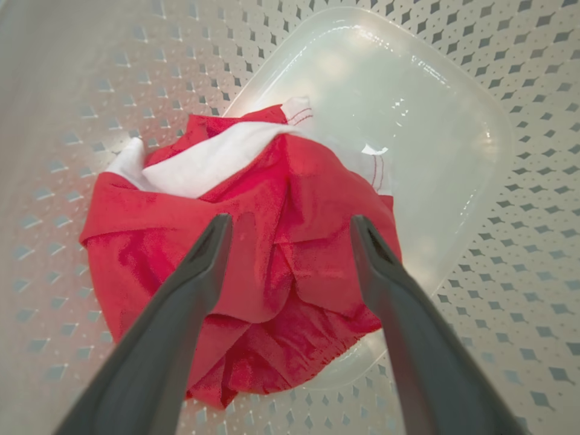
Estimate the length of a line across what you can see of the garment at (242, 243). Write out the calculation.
Real size ≈ 16.7 cm
Edge pixels: (204, 116), (286, 389)
Size in pixels = √((286 − 204)² + (389 − 116)²) = 285 px
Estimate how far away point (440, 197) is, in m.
0.22
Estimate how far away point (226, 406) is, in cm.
16.3
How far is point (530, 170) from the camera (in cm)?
19.7
